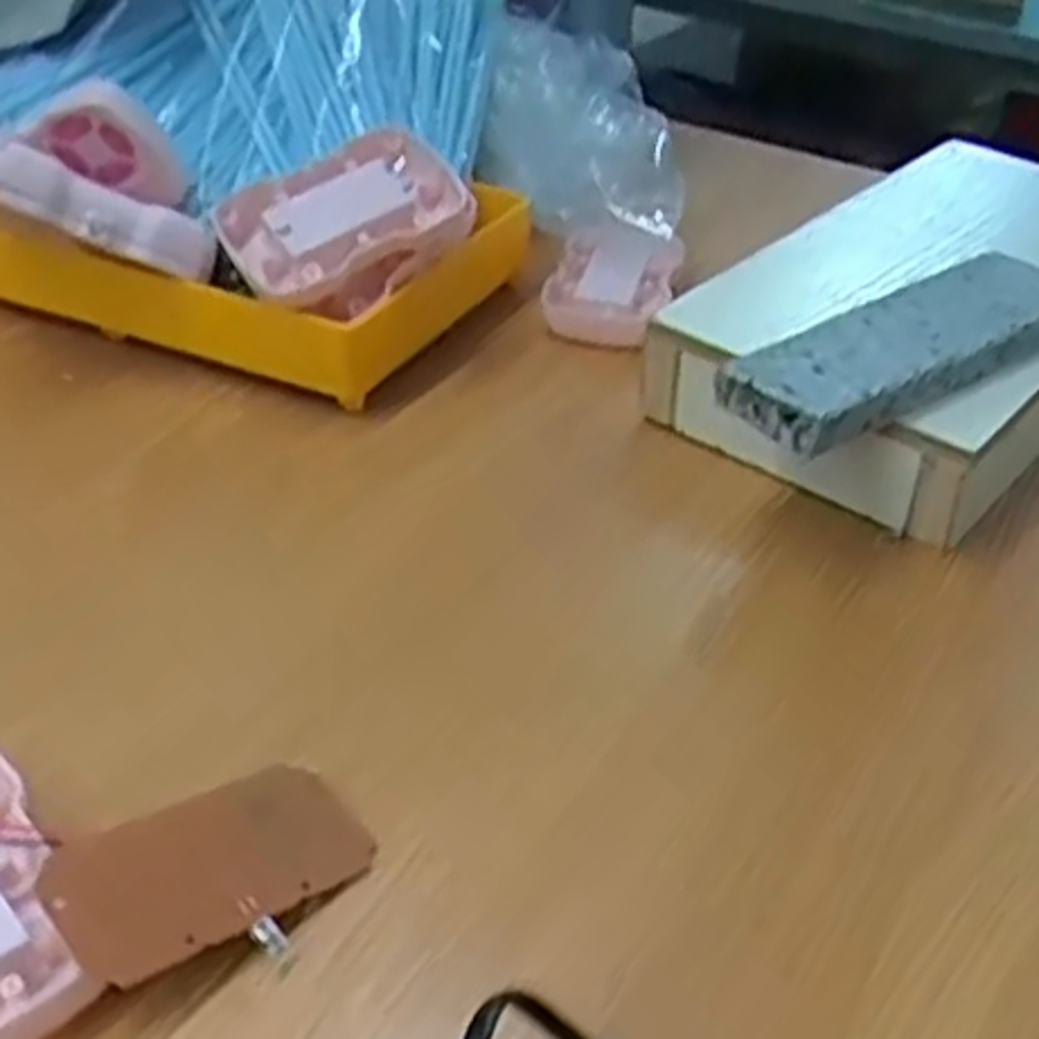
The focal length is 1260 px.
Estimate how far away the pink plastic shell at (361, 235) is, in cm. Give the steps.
Edges: (250, 289), (442, 155)
Actual size ≈ 8.9 cm
Apparent size = √((442 - 250)² + (289 - 155)²) = 234 px
Distance from the camera = focal length × actual size / apparent size = 1260 × 8.9 / 234 = 47.9 cm
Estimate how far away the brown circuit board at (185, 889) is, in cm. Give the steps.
Edges: (59, 932), (338, 797)
Actual size ≈ 7.3 cm
Apparent size = √((338 - 59)² + (932 - 797)²) = 310 px
Distance from the camera = focal length × actual size / apparent size = 1260 × 7.3 / 310 = 29.7 cm
